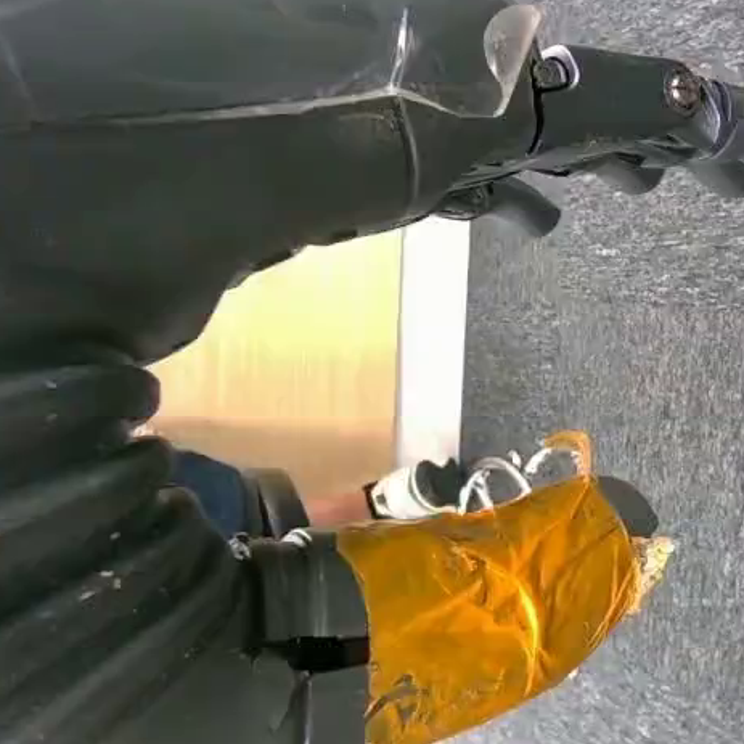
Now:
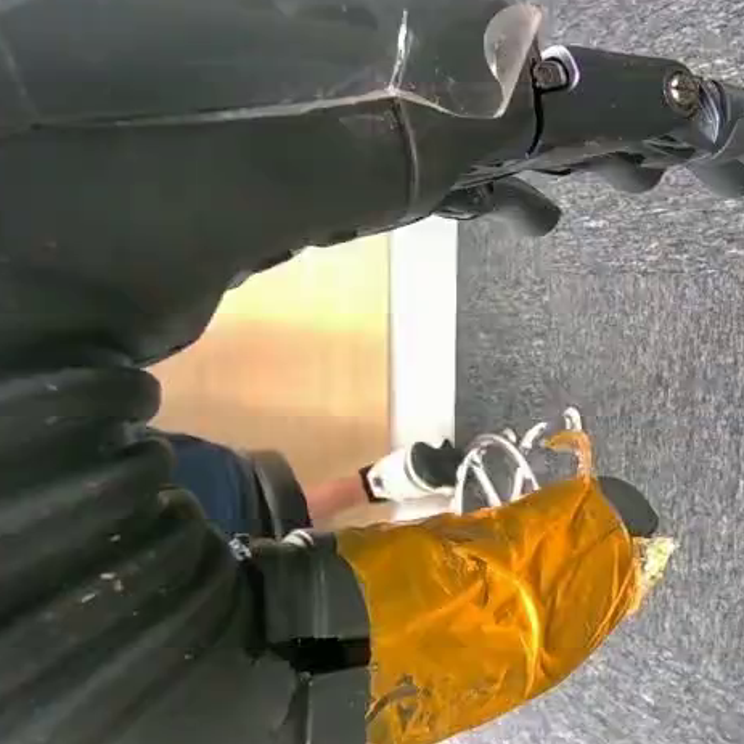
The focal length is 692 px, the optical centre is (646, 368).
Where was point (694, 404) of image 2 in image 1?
[701, 438]
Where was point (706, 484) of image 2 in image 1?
[710, 519]
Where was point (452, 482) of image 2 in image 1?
[455, 502]
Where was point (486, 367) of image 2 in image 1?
[493, 388]
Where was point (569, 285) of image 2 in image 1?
[580, 311]
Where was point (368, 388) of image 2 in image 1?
[375, 405]
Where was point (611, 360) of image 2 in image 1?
[618, 389]
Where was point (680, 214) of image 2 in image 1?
[693, 248]
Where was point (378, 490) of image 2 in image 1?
[381, 508]
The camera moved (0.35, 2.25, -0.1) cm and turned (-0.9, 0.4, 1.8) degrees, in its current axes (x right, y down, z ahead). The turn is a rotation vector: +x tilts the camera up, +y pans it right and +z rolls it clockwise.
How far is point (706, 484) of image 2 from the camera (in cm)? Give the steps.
In image 1: (710, 519)
Lens distortion: small
Corrected for the turn = (710, 519) rotated by (0.9, -0.4, -1.8) degrees = (709, 506)
Shift in y = 506 − 484 = 22 px
Pixels from centre = 506 − 368 = 138 px
Depth = (focal length × move down − pixels from centre × move ahead) ÷ shift = (692 × 2.25 − 138 × (-0.1)) ÷ 22 = (1557 − (-13.8)) ÷ 22 = 1570.8 ÷ 22 = 71.4 cm
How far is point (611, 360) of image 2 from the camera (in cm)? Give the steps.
In image 1: (618, 389)
Lens distortion: small
Corrected for the turn = (618, 389) rotated by (0.9, -0.4, -1.8) degrees = (614, 379)
Shift in y = 379 − 360 = 19 px
Pixels from centre = 379 − 368 = 11 px
Depth = (focal length × move down − pixels from centre × move ahead) ÷ shift = (692 × 2.25 − 11 × (-0.1)) ÷ 19 = (1557 − (-1.1)) ÷ 19 = 1558.1 ÷ 19 = 82.0 cm
